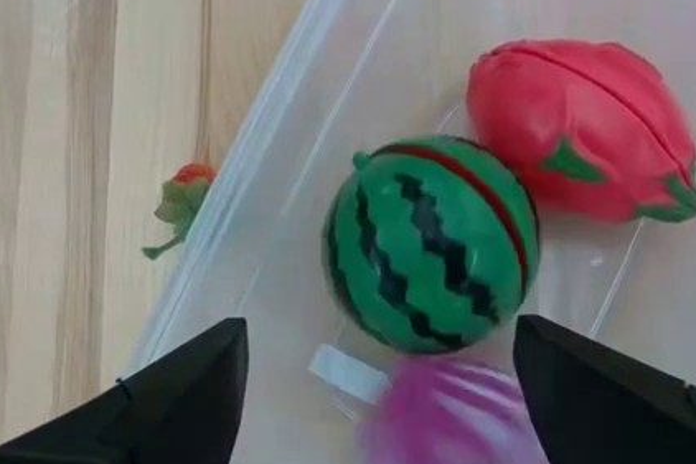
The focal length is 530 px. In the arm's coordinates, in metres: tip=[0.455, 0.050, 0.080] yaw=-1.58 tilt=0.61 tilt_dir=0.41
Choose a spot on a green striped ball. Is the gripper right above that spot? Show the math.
Green striped ball: pixel (431, 245)
Where the gripper would land: (403, 340)
Offset right in the picture ≈ 0.009 m
Offset up in the picture ≈ 0.023 m
Picture right, in the arm's axes = (cos(yaw), sin(yaw)) = (cos(-1.58), sin(-1.58)) = (-0.009, -1.000)
Picture up, in the arm's axes = (-sin(yaw), cos(yaw)) = (1.000, -0.009)
Move = offset right · picture right + offset up · picture up = 0.009 · (-0.009, -1.000) + 0.023 · (1.000, -0.009) = (0.023, -0.009) m
Target = tip + move = (0.455, 0.050) + (0.023, -0.009) = (0.478, 0.041) m
Length of the move = √(0.023² + (-0.009)²) = 0.025 m
Lined up (within 0.02 m)? 0.025 ≥ 0.02, so no
